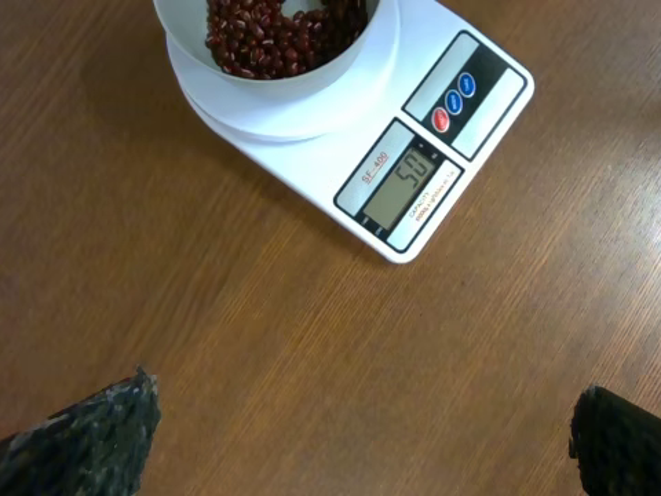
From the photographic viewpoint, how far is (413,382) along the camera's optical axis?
0.925ft

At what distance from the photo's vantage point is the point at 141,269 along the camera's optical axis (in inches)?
12.15

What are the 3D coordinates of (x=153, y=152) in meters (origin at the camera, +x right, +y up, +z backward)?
(-0.120, 0.065, -0.317)

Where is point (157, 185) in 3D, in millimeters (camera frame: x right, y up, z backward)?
(-116, 42, -314)

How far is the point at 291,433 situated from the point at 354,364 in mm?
59

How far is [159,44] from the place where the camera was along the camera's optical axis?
32.6 centimetres

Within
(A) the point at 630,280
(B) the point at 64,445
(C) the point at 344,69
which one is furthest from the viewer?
(A) the point at 630,280

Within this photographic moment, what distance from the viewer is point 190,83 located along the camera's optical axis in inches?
10.86

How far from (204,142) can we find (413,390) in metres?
0.22

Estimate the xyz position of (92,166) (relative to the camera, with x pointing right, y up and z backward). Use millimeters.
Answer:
(-161, 56, -321)

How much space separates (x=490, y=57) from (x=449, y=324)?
0.17 m

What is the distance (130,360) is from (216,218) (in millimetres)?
107

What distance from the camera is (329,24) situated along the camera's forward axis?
0.850 ft

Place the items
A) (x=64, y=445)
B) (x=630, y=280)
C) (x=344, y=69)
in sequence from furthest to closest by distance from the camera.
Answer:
(x=630, y=280) > (x=344, y=69) > (x=64, y=445)

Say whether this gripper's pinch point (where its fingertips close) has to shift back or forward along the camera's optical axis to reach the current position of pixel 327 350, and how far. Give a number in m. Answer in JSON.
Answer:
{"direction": "forward", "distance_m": 0.195}

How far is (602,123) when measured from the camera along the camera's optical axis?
0.29m

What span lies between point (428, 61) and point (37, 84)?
0.27 metres

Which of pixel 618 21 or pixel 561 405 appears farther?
pixel 618 21

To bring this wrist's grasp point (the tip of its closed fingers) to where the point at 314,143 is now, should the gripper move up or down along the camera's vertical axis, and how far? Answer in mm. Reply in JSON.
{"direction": "up", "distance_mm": 99}

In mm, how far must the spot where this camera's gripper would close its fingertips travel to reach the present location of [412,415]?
203

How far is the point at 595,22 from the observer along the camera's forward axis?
29.5 centimetres

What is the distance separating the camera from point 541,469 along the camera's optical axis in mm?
268

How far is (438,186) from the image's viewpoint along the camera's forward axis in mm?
278

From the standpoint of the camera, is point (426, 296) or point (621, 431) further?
point (426, 296)

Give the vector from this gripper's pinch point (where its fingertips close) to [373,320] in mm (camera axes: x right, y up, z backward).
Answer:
(20, -13, -194)

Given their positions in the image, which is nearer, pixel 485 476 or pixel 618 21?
pixel 485 476

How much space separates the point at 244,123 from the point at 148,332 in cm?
14.9
